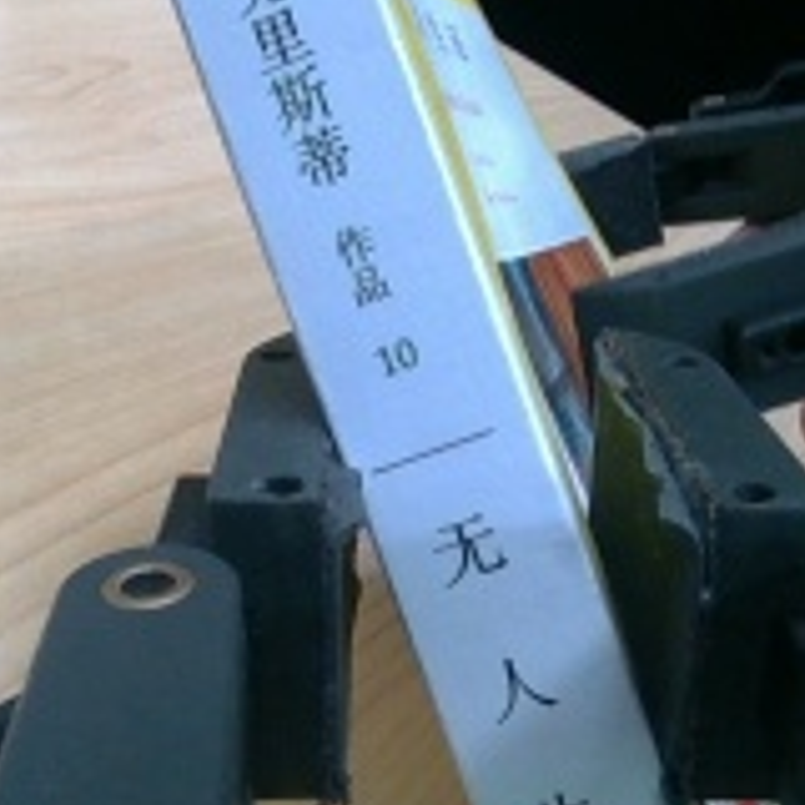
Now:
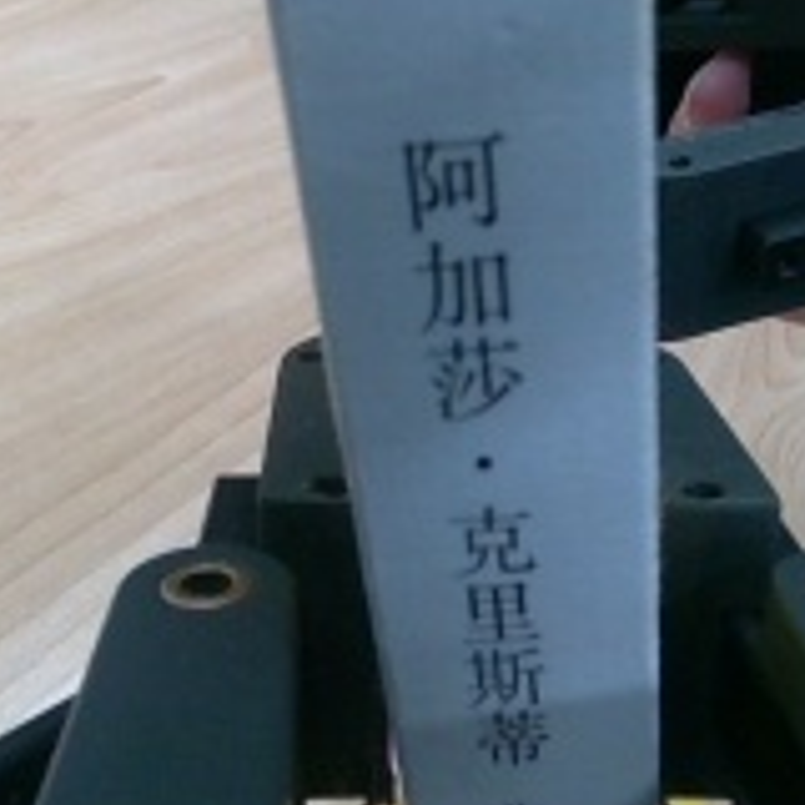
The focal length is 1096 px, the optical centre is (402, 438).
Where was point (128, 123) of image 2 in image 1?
hidden
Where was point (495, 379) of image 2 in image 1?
moved
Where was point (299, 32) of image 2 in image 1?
moved
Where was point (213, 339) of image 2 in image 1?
hidden
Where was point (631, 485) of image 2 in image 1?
moved
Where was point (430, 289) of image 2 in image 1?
moved
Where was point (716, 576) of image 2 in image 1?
on the gripper
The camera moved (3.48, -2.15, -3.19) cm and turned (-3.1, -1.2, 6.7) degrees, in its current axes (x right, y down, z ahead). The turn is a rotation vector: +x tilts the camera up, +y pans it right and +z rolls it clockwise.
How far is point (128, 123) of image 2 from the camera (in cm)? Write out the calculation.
In image 1: hidden, so can't triangulate
Estimated depth ≈ 42.2 cm
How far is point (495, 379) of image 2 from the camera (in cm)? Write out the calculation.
In image 1: it moved, so can't triangulate
Estimated depth ≈ 6.0 cm
